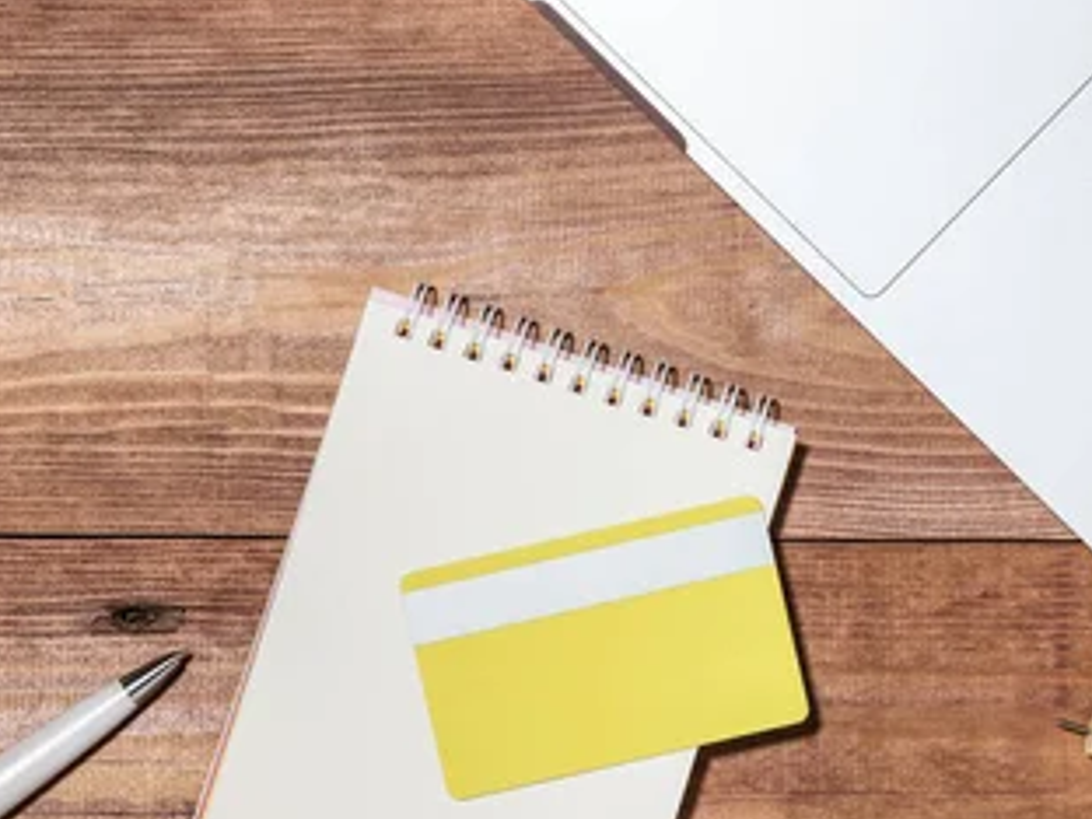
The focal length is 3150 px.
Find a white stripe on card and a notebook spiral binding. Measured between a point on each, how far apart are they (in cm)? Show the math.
White stripe on card: at (589, 579), depth ~ 73.4 cm
Notebook spiral binding: at (582, 365), depth ~ 73.9 cm
Gap in the image plane ~ 5.0 cm
Depth gap = 73.9 - 73.4 = 0.5 cm
Total distance = sqrt(gap in the image plane**2 + depth gap**2) = sqrt(5.0**2 + 0.5**2) = 5.0 cm
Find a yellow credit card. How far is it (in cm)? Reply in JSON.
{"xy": [607, 649], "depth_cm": 73.4}
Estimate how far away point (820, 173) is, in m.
0.711
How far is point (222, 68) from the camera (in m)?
0.744
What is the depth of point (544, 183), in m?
0.746
